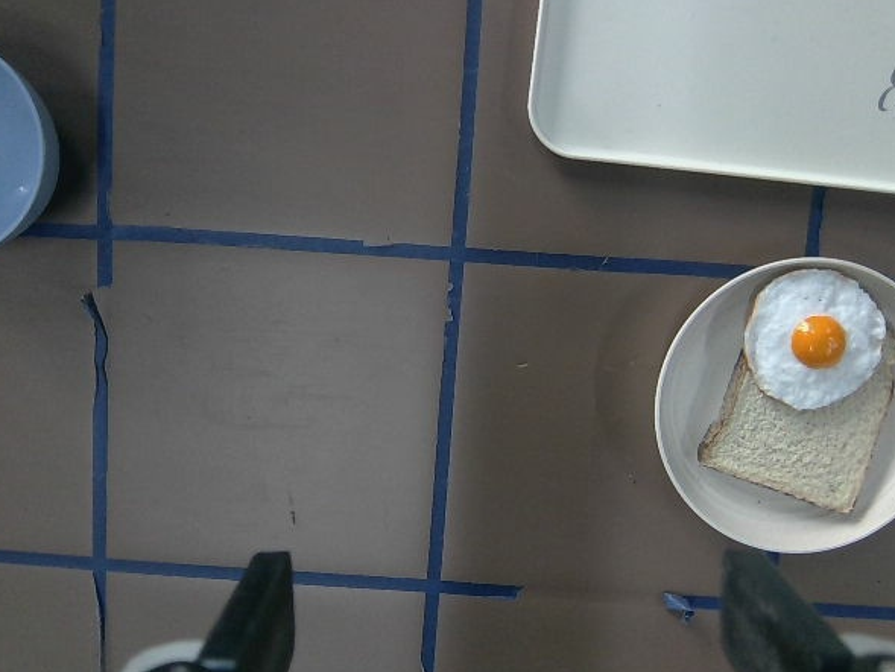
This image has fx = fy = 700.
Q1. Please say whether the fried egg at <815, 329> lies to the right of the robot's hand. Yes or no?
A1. Yes

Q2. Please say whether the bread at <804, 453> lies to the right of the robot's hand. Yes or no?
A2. Yes

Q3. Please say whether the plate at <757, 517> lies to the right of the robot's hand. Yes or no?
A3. Yes

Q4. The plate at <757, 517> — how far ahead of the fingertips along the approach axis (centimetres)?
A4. Along the tool axis, the plate at <757, 517> sits beyond the tool tip by 31.2 cm.

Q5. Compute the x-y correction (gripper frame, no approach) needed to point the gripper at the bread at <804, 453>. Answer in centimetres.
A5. The in-plane displacement from the gripper axis to the bread at <804, 453> amounts to 22.8 cm right and 6.8 cm down.

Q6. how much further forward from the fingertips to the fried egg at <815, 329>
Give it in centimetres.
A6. The forward offset of the fried egg at <815, 329> from the gripper's fingertips along the tool axis is 29.1 cm.

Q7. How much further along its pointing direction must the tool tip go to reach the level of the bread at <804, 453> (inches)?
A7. In the pointing direction, the distance still to close between the jaws and the bread at <804, 453> is 12.0 in.

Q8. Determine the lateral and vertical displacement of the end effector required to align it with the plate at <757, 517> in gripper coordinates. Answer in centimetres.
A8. To center the plate at <757, 517> on the tool axis, the gripper moves 20.1 cm right and 11.5 cm down.

